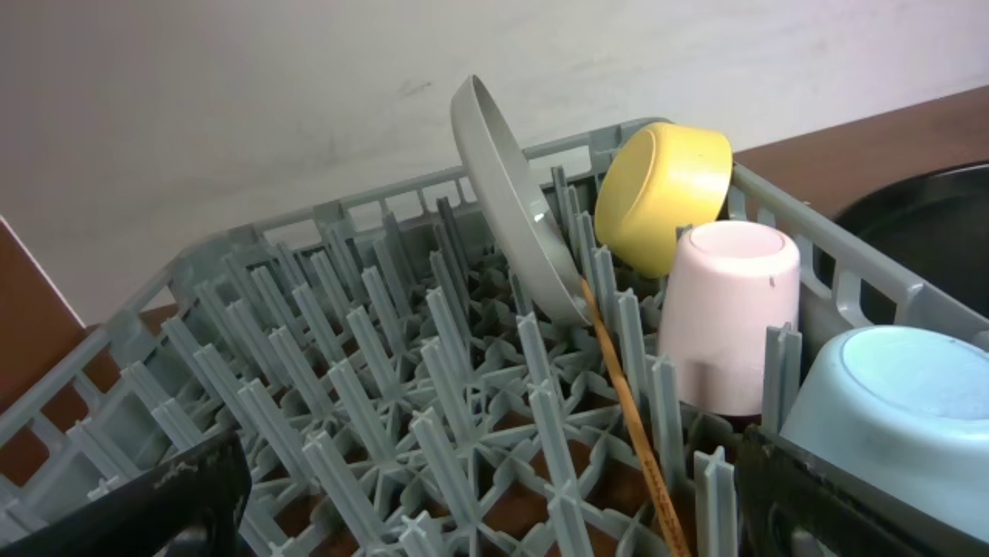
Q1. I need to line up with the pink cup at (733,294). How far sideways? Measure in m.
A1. About 0.113 m right.

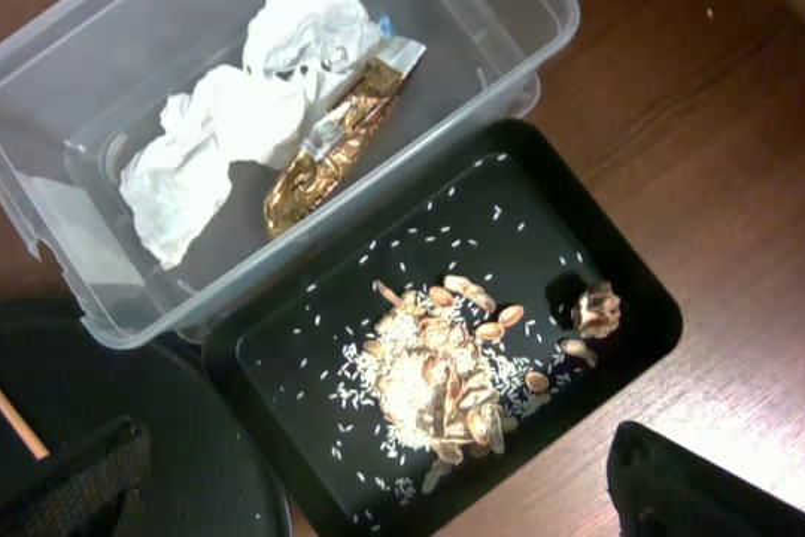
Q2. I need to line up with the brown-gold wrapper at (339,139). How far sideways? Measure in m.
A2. About 0.028 m left.

